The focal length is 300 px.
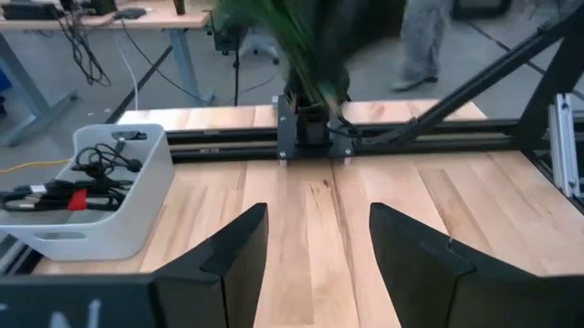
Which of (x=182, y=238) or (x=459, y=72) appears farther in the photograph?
(x=459, y=72)

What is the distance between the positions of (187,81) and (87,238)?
1.794 metres

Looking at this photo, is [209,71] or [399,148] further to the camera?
[209,71]

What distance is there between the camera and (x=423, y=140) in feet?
1.675

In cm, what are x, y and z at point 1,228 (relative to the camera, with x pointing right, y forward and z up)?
(-31.1, 31.1, -6.5)

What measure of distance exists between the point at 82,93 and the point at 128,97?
1.592ft

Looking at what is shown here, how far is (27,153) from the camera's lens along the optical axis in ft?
6.262

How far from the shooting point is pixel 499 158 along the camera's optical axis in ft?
1.634

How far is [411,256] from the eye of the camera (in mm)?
77

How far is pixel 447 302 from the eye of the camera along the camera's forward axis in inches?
2.47

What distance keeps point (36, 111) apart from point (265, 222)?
2846 millimetres

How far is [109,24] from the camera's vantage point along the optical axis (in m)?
1.417

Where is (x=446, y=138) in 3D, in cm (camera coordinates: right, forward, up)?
(26.8, 51.9, 4.9)

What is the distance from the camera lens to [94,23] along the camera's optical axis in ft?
4.647

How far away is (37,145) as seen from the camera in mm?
1975

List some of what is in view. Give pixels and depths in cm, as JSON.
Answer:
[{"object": "grey bin", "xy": [87, 197], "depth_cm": 39.1}]

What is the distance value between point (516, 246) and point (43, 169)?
90.82 inches

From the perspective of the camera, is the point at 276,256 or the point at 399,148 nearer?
the point at 276,256
